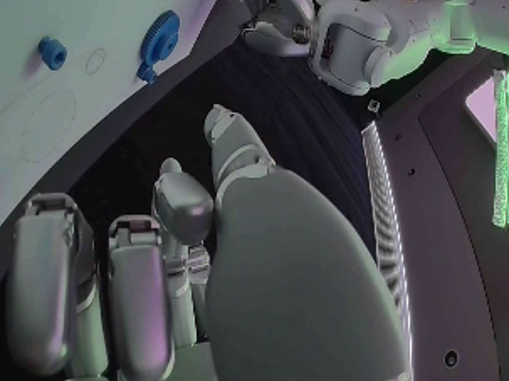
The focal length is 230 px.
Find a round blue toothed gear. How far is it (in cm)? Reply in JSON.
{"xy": [162, 39], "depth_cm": 22.7}
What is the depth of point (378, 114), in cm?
246.4
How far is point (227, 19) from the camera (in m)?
0.464
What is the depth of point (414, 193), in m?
1.512
